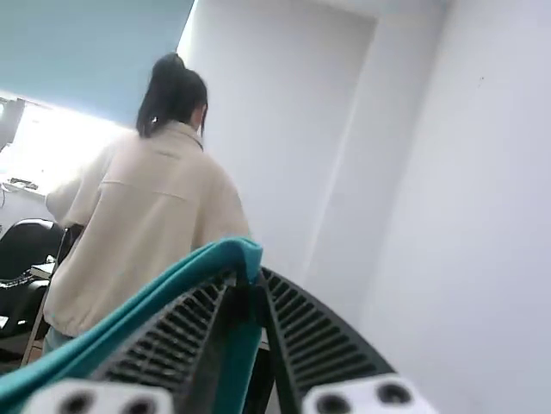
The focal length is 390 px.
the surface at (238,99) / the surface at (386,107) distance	0.72 metres
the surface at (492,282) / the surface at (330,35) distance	1.47 metres
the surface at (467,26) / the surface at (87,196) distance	1.43 metres
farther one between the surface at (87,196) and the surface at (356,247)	the surface at (356,247)
